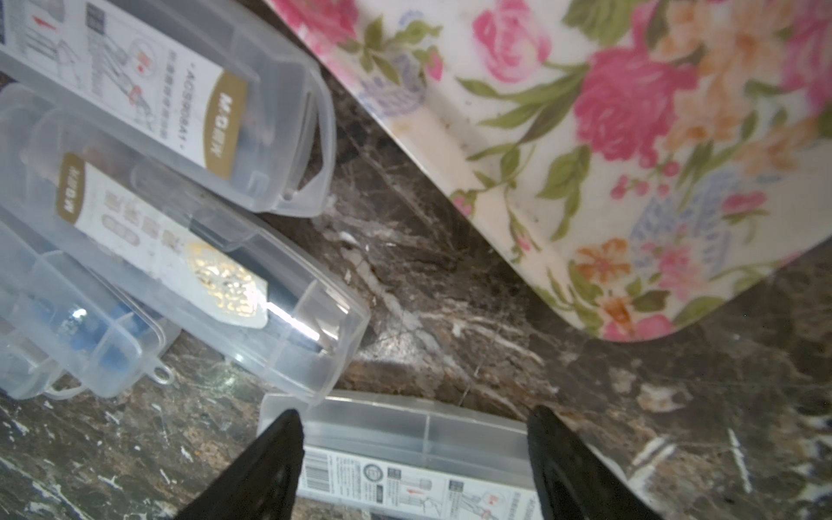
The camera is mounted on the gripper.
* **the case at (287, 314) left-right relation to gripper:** left
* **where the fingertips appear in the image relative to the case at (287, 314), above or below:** below
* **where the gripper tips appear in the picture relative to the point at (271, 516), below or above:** above
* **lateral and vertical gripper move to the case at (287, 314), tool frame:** 4.1 cm to the left and 3.2 cm up
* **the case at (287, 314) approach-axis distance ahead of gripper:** 1.2 cm
